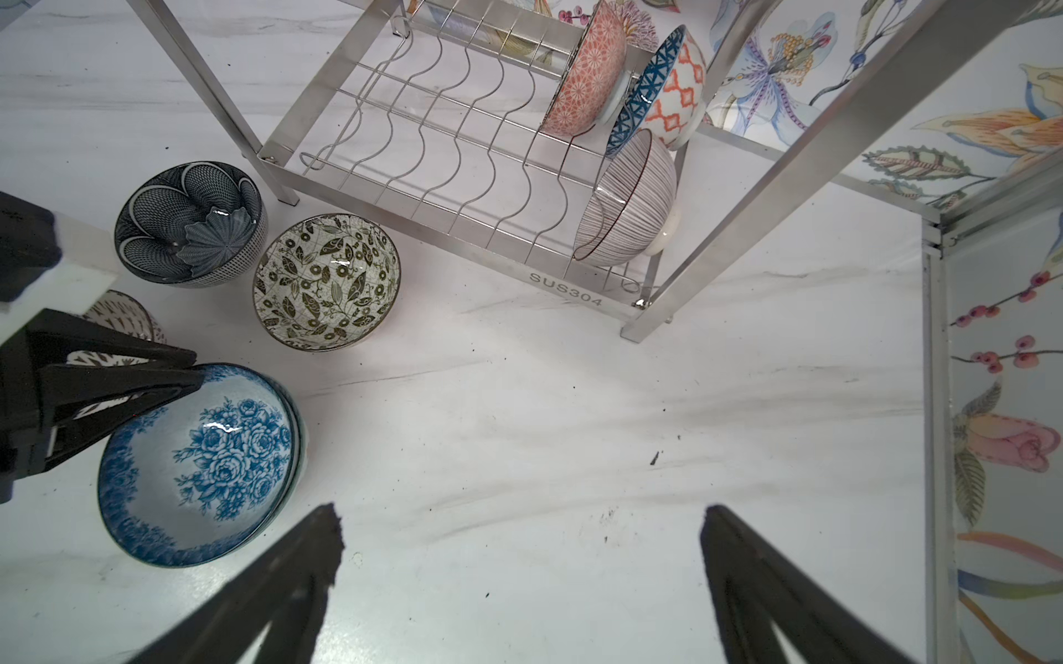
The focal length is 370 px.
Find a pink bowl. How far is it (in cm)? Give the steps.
Position in the image: (595, 65)
Edges: (569, 64), (614, 84)
Apparent size = sqrt((614 - 569)^2 + (84 - 64)^2) = 49 px
Actual size: about 4.6 cm
Distance from the camera = focal length * actual size / apparent size = 370 * 4.6 / 49 = 34.7 cm
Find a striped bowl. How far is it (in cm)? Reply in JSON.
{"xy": [633, 197], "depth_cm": 26.5}
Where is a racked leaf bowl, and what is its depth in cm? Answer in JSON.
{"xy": [330, 273], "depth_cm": 35.4}
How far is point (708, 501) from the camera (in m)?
0.321
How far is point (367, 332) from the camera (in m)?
0.295
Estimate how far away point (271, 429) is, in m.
0.292
